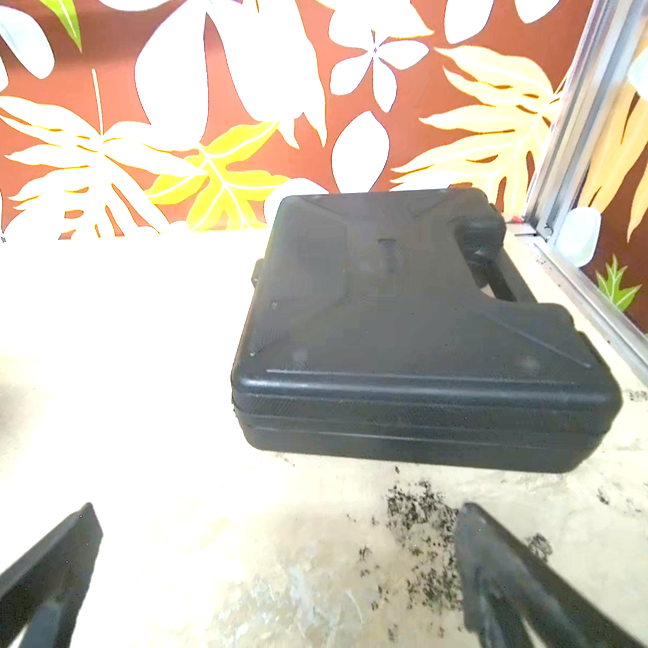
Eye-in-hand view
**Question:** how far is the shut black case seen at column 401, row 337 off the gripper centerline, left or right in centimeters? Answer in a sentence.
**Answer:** That's 6.9 cm right.

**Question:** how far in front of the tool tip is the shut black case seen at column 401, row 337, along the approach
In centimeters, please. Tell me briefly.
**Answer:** Around 11.2 cm forward.

